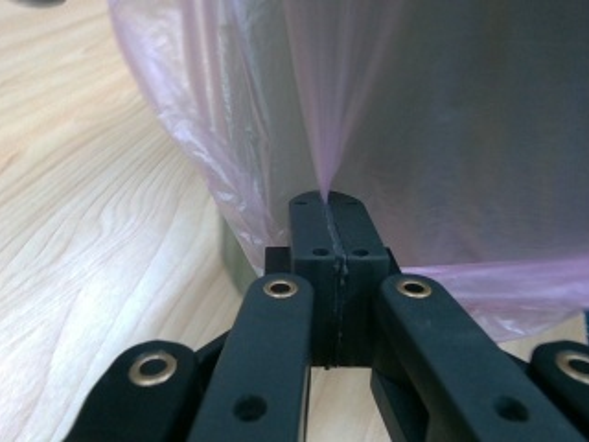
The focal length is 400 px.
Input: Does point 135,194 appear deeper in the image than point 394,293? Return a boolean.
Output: true
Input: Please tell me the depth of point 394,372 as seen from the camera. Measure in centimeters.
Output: 7.5 cm
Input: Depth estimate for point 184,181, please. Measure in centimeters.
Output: 25.3 cm
